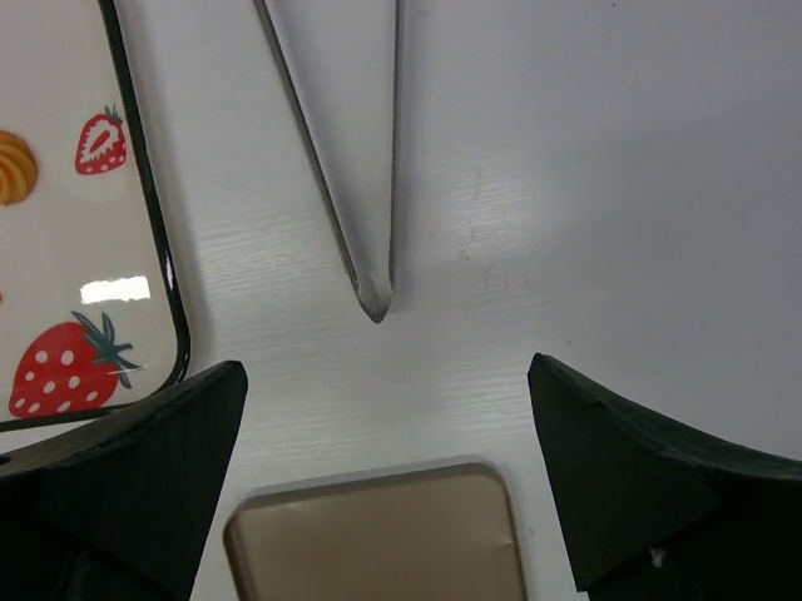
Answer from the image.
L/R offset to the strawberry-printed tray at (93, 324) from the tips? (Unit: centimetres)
18 centimetres to the left
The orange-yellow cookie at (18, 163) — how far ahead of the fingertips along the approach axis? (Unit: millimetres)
162 millimetres
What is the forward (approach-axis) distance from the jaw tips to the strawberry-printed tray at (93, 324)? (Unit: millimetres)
103 millimetres
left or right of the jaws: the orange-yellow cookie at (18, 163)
left
